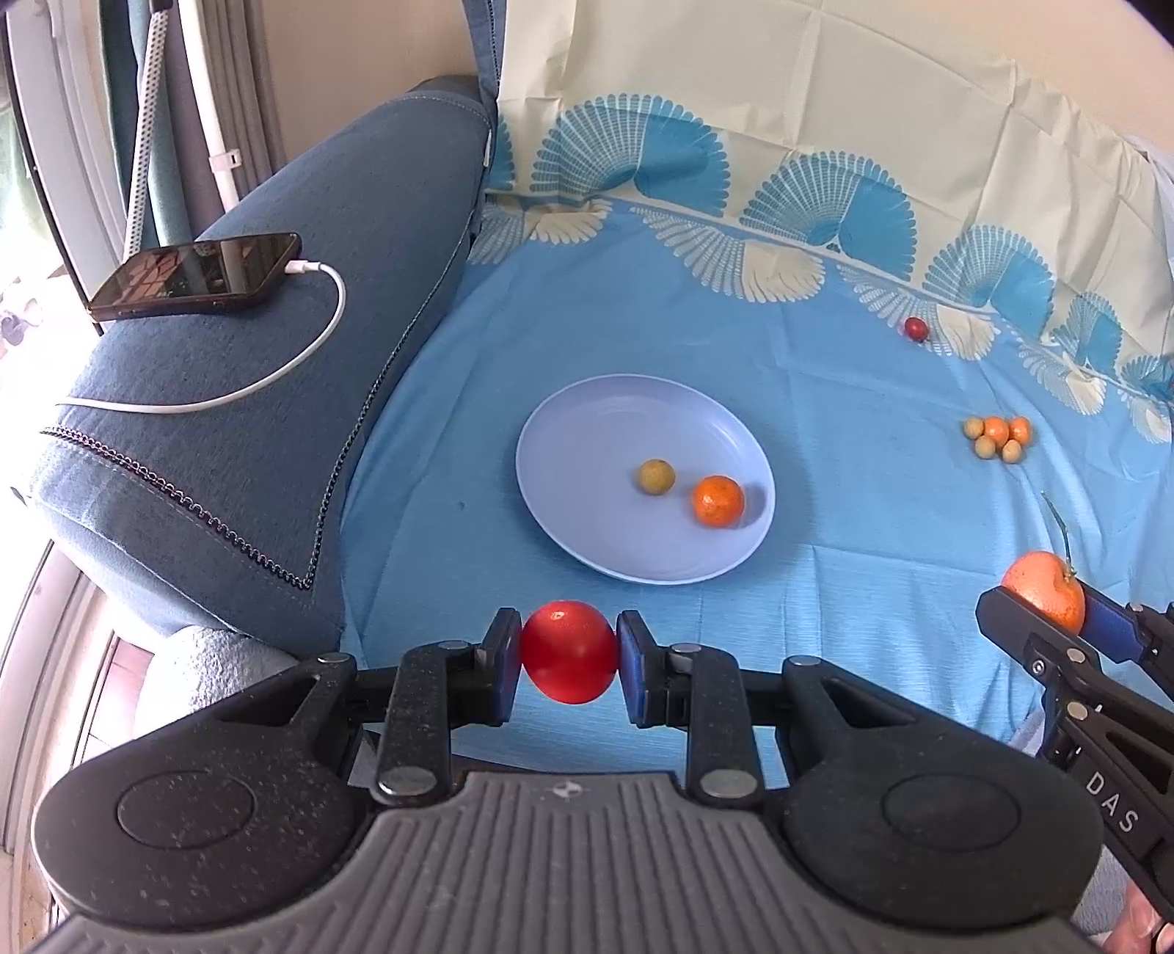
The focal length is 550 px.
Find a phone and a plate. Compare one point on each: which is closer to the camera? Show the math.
Phone: at (195, 276), depth ≈ 27.7 cm
Plate: at (588, 470), depth ≈ 42.0 cm
Depths: 27.7 < 42.0
Closer to the camera: phone
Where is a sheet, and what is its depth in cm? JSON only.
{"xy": [844, 456], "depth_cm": 46.8}
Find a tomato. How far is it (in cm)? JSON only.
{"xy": [569, 661], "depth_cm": 12.7}
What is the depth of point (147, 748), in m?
0.05
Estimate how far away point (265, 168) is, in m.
0.78
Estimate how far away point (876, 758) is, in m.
0.06
